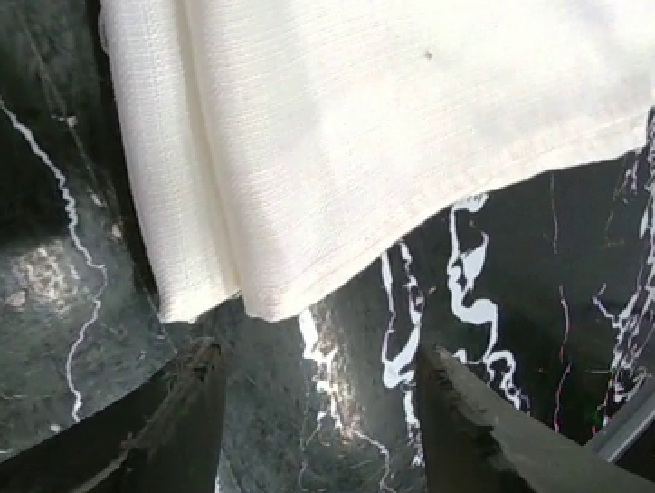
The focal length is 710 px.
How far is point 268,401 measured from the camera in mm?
232

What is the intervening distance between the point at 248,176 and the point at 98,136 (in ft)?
0.123

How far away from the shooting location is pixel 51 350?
6.86 inches

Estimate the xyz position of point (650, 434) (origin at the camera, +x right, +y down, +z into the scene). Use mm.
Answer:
(225, 131, 484)

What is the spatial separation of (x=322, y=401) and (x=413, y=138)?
0.319 ft

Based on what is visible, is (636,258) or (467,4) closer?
(467,4)

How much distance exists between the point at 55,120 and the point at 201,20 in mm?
40

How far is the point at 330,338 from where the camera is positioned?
0.239 meters

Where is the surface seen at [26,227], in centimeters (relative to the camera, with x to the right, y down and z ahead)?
(-6.8, -0.4, 15.9)

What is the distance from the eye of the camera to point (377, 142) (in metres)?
0.210

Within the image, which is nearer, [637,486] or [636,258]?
[637,486]

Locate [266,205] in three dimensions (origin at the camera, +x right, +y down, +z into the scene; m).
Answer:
(-0.016, -0.010, 0.184)

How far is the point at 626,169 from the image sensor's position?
12.98 inches

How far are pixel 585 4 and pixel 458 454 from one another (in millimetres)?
206

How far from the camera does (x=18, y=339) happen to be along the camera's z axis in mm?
168

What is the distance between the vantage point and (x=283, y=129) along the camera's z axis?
0.185 metres

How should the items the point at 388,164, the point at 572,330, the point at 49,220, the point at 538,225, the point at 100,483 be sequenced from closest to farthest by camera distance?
1. the point at 100,483
2. the point at 49,220
3. the point at 388,164
4. the point at 538,225
5. the point at 572,330

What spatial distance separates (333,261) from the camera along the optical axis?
0.669 feet

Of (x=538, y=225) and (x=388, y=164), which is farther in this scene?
(x=538, y=225)

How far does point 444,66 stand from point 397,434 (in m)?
0.150

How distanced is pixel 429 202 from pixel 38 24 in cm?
12.8

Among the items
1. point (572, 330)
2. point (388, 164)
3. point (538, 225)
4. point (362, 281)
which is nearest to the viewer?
point (388, 164)

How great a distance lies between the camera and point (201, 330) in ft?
0.665
